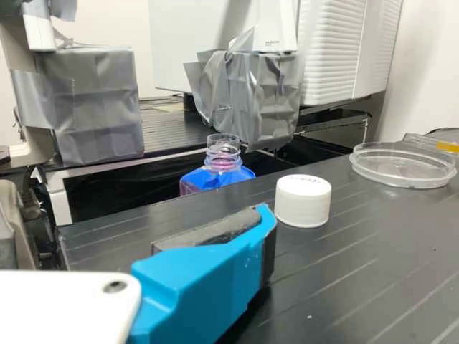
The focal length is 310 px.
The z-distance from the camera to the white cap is 211 millimeters.
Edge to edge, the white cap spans 38 millimeters.
